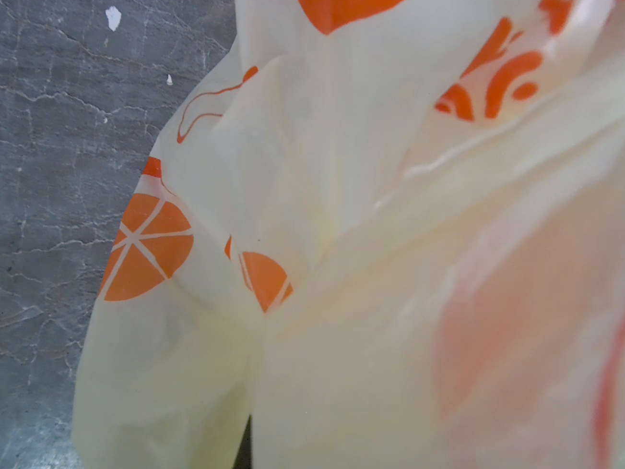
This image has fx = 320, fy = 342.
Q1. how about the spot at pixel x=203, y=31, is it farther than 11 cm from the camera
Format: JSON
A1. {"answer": true}

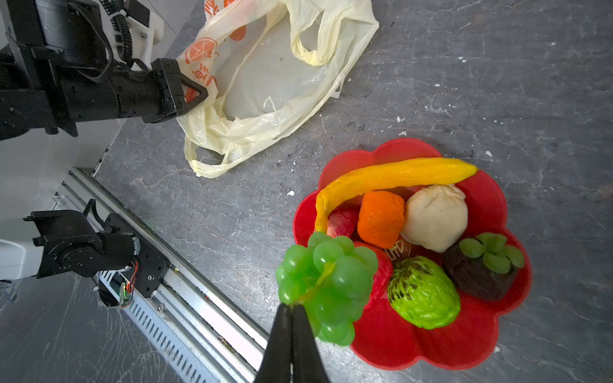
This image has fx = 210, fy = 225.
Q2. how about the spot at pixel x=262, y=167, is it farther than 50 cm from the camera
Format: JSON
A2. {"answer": false}

